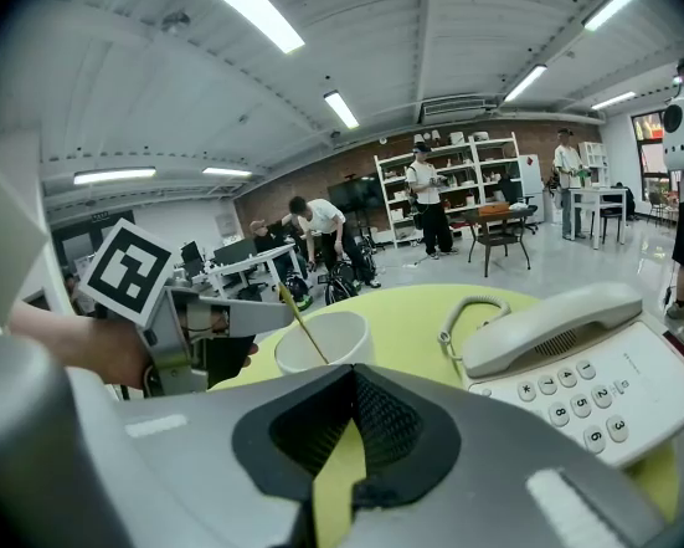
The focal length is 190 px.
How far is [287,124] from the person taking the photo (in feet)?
9.014

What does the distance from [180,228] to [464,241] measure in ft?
20.959

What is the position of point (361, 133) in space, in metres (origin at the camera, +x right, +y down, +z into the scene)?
(0.409, -3.148, 3.602)

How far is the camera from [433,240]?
8.326ft

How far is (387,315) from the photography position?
350mm

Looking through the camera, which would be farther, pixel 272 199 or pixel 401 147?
pixel 272 199

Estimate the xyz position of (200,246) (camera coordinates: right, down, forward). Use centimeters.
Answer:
(-384.5, -73.2, 443.1)

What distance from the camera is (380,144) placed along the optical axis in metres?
3.597

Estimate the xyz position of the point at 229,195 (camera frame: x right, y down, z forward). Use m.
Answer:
(-3.354, -2.293, 4.880)

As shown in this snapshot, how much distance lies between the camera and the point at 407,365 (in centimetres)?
21.7

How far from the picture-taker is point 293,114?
2297mm

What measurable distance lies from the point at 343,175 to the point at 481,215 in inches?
132.29

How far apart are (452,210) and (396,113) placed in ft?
7.311

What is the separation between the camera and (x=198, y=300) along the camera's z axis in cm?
12.6

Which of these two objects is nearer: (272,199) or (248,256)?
(248,256)

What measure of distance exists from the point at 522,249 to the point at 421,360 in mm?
2900

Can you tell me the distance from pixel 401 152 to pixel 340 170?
57.13 inches

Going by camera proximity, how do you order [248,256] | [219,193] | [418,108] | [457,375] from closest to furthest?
[457,375] < [248,256] < [418,108] < [219,193]

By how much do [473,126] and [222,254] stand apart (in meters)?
5.086

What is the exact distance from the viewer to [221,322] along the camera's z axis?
141mm

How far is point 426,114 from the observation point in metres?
2.635

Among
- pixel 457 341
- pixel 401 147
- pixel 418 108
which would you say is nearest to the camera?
pixel 457 341
